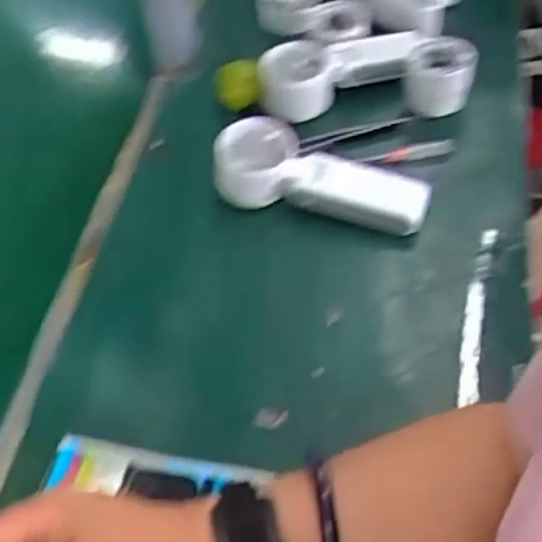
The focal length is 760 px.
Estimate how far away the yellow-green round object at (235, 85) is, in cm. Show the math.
Edges: (237, 59), (237, 112)
Physical span ~ 4.8 cm
Span in the image = 112 - 59 = 53 px
Depth = focal length * physical span / span in the image = 760 * 4.8 / 53 = 68.8 cm
